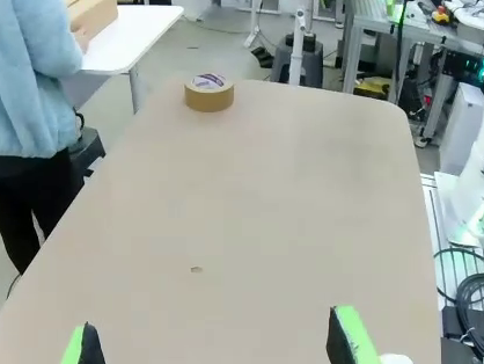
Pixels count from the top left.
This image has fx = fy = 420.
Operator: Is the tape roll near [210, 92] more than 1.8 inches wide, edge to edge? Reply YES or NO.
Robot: YES
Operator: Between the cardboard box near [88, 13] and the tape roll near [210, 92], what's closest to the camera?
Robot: The tape roll
